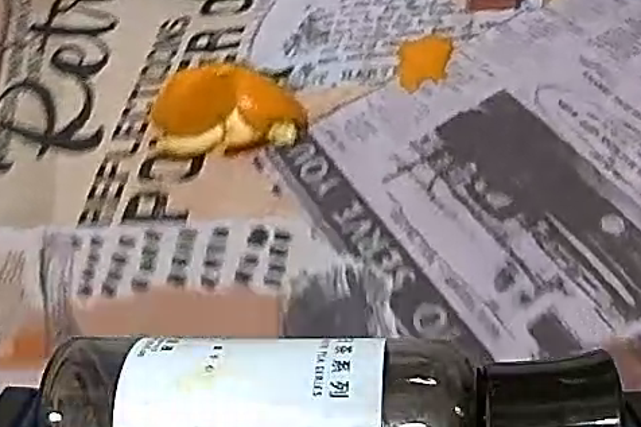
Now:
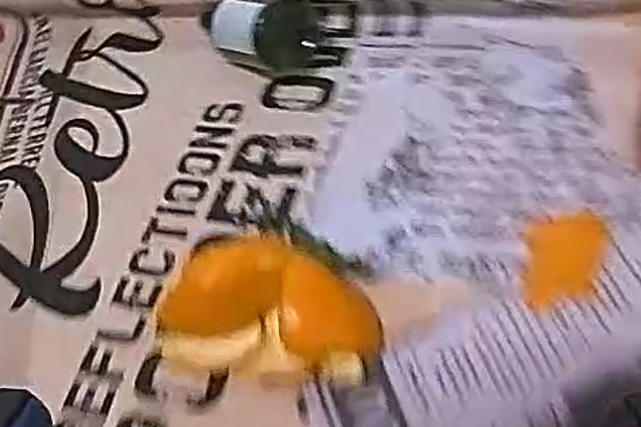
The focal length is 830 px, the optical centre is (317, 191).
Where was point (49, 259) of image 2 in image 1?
[60, 125]
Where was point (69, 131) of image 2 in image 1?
[60, 54]
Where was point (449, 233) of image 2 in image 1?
[344, 60]
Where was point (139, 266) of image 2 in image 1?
[129, 115]
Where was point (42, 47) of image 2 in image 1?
[26, 11]
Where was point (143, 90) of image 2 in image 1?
[112, 22]
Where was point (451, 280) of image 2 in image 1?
[349, 84]
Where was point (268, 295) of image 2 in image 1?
[227, 97]
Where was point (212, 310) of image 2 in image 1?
[190, 108]
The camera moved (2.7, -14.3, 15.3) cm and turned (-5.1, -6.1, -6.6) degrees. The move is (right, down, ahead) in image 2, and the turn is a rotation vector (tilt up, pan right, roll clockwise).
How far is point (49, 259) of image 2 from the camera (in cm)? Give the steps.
Same point in image 1: (60, 125)
Lens distortion: too large to triangulate
Depth by eye ≈ 40.1 cm
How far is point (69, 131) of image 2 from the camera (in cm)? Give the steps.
Same point in image 1: (60, 54)
Lens distortion: too large to triangulate
Depth by eye ≈ 46.4 cm
